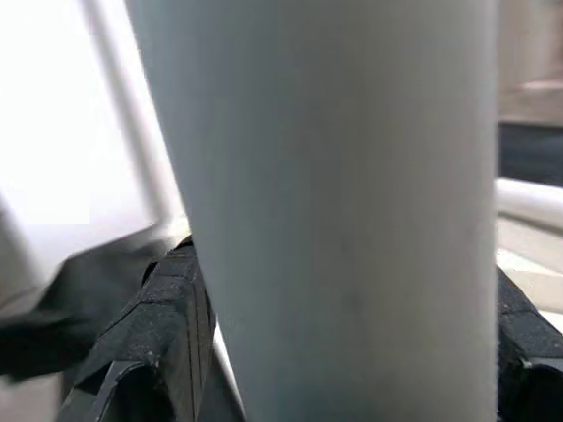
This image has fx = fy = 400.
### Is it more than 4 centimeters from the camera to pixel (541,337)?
Yes.

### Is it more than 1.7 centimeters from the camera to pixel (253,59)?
Yes.

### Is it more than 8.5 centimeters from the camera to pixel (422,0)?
No.

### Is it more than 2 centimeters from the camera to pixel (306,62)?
Yes.

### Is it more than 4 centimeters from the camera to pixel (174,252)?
Yes.

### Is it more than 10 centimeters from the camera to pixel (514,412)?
No.

